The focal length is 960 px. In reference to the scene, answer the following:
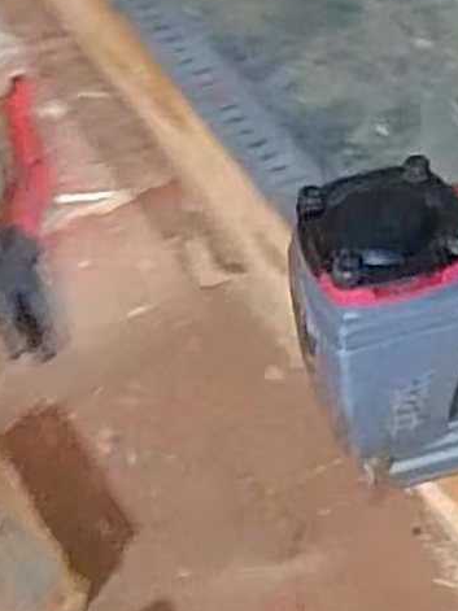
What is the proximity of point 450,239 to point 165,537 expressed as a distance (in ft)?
0.673

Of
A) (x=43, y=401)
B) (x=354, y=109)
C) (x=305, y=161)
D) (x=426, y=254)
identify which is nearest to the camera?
(x=426, y=254)

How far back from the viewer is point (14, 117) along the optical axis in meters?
0.582

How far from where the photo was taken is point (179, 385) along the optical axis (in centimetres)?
50.0

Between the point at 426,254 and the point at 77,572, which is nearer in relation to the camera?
the point at 426,254

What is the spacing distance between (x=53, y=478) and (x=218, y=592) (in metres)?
0.093

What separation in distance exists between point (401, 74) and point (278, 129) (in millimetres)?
1341

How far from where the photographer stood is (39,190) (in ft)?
1.810

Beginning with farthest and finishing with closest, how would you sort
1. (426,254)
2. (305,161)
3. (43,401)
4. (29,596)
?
(305,161) → (43,401) → (29,596) → (426,254)

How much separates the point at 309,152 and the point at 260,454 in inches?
6.47

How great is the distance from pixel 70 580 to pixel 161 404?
11.7 centimetres

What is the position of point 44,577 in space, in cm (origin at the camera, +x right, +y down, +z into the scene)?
(-7.9, 11.8, 39.9)

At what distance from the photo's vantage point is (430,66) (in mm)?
1831

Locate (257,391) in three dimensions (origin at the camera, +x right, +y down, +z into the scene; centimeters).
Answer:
(1.5, 4.5, 50.8)

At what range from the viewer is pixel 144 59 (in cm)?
55.3

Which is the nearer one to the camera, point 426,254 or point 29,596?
point 426,254

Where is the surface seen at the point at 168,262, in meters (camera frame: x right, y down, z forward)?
(-0.035, -0.023, 0.542)

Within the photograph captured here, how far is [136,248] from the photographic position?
54.3 cm

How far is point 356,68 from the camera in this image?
1802 millimetres

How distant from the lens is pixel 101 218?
0.550 m

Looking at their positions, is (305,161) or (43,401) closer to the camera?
(43,401)

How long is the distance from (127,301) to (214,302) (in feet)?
0.158

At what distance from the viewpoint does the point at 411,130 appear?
179.7 cm
